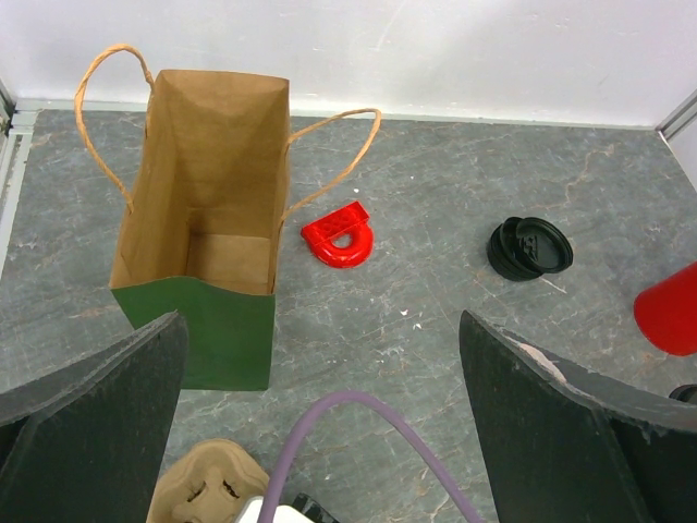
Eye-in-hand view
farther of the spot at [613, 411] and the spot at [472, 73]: the spot at [472, 73]
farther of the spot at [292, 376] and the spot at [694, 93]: the spot at [694, 93]
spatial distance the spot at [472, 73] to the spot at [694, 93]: 452mm
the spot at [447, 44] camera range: 726mm
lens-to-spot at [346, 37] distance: 690mm
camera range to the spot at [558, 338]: 665mm
